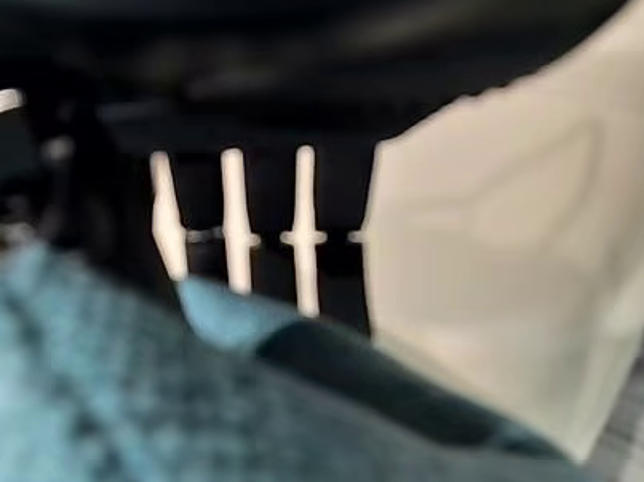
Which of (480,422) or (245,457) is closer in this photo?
(245,457)

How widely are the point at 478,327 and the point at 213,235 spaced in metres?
0.333

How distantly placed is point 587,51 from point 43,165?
344 mm

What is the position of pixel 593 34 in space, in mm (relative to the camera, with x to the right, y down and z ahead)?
(37, -29, 73)

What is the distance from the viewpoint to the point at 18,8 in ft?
0.156

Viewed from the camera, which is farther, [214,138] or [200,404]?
[214,138]

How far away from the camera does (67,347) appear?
0.052m

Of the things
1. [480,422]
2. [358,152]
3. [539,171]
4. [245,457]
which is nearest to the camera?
[245,457]

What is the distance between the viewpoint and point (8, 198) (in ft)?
0.212

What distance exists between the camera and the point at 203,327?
0.088m

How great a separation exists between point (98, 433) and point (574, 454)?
0.496 meters

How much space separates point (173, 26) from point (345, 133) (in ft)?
0.123

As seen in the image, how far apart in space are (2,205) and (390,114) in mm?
60

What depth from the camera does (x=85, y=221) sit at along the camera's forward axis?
0.068 metres

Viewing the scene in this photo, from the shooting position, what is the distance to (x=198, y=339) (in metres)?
0.061

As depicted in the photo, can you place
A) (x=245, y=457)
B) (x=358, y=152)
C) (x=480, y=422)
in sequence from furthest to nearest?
(x=358, y=152) → (x=480, y=422) → (x=245, y=457)

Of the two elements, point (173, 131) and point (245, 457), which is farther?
point (173, 131)

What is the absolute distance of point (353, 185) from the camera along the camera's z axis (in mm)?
117

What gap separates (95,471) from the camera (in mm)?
46

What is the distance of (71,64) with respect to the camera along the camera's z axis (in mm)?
57

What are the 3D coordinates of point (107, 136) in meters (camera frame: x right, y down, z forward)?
(-0.034, -0.017, 0.073)

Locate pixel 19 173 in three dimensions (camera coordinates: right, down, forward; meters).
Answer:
(-0.043, -0.010, 0.064)

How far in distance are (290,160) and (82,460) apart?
0.084 m
